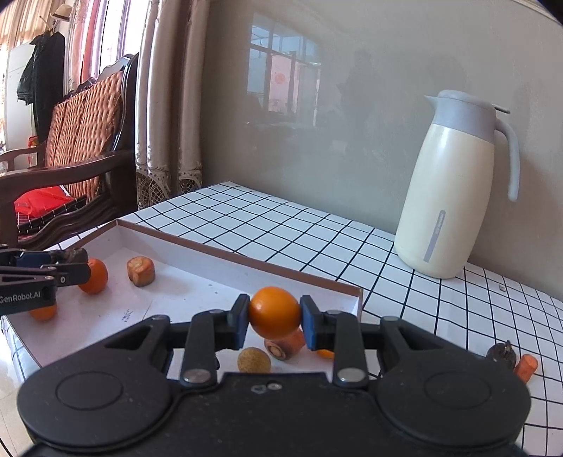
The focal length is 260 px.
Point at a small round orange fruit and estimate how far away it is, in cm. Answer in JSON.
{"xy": [274, 311], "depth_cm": 12.6}
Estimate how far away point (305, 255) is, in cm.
38.5
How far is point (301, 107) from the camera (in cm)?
50.9
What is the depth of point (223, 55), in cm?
55.7
